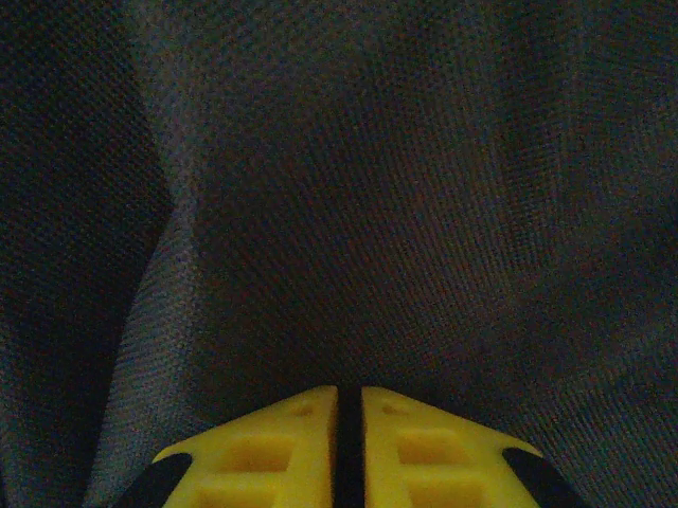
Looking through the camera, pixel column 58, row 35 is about 66 mm away.
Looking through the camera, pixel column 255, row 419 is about 74 mm away.
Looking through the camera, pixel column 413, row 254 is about 85 mm away.
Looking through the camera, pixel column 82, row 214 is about 77 mm away.
